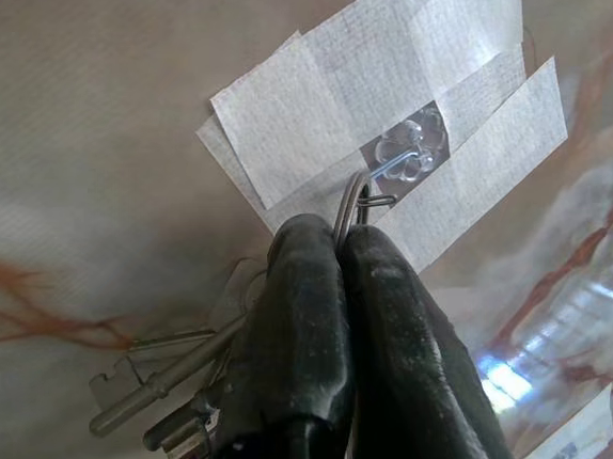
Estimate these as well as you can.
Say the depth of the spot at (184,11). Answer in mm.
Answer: Somewhere near 89mm.
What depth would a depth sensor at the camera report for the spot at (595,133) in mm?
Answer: I'd say 165mm.
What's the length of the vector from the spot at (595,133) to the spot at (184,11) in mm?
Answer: 156mm or so.
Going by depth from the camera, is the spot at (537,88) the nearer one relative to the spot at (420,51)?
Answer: No
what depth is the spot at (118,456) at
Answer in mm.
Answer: 128mm.
